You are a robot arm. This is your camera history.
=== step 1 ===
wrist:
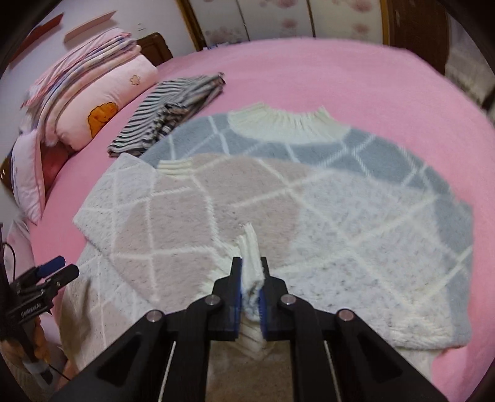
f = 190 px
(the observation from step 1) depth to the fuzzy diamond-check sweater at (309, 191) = 6.3 in
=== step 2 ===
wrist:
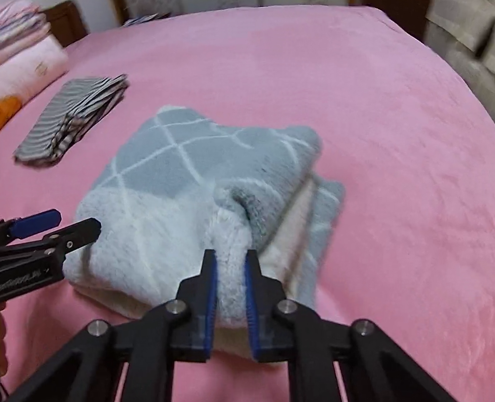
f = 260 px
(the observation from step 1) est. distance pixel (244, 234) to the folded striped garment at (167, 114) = 11.8 in
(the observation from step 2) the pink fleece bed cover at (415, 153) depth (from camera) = 11.4 in
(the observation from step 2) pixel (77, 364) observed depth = 1.9 in
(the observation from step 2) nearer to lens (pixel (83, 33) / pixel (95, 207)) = Pixel (95, 207)
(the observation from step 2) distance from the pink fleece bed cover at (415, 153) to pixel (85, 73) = 43.8 in
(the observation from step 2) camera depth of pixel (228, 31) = 30.5 in
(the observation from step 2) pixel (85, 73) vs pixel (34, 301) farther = Pixel (85, 73)
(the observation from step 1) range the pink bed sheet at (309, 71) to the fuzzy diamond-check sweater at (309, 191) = 16.3 in
